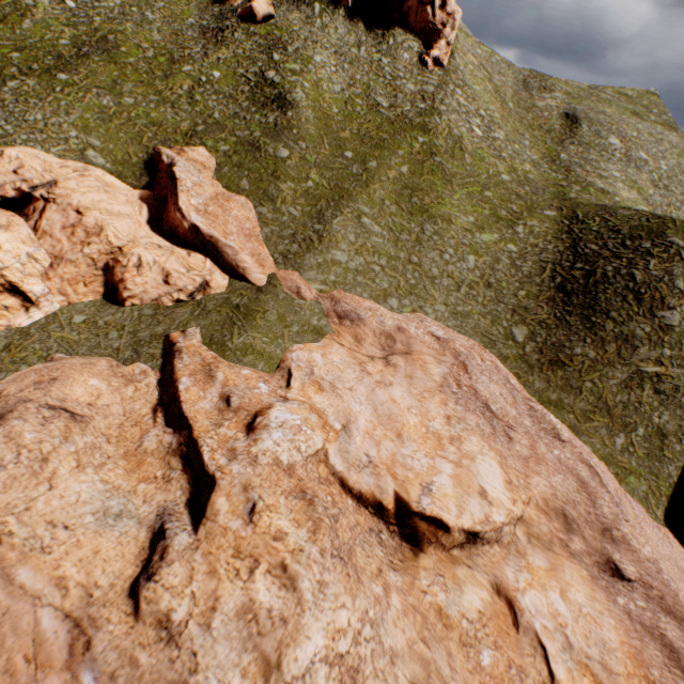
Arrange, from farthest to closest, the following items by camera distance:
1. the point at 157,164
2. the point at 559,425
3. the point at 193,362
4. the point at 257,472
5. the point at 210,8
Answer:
1. the point at 210,8
2. the point at 157,164
3. the point at 559,425
4. the point at 193,362
5. the point at 257,472

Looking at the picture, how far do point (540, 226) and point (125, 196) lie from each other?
3701cm

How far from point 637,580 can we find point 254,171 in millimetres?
38488

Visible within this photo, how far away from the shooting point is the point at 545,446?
20.8m

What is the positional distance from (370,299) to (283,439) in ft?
43.7

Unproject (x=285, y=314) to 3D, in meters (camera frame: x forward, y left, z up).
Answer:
(23.70, 3.89, 1.89)

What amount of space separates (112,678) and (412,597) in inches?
424

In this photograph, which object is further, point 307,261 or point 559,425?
point 307,261

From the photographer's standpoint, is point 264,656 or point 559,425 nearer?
point 264,656

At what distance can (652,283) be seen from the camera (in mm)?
26516

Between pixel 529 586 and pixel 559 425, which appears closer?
pixel 529 586

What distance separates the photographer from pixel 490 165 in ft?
125

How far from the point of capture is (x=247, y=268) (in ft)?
82.0

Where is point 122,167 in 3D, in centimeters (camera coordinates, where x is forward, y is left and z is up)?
(3047, 1957, 1557)

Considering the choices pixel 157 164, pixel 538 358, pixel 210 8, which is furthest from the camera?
pixel 210 8

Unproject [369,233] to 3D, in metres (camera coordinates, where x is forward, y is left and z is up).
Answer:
(29.23, -2.33, 9.27)

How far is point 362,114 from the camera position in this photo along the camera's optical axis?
125 feet

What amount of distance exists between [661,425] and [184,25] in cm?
6344

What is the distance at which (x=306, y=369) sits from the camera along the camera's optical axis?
2122 cm

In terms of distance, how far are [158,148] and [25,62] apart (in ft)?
62.7

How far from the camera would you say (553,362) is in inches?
1009

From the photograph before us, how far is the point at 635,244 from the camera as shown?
2855 centimetres

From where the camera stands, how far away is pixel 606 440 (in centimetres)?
2342
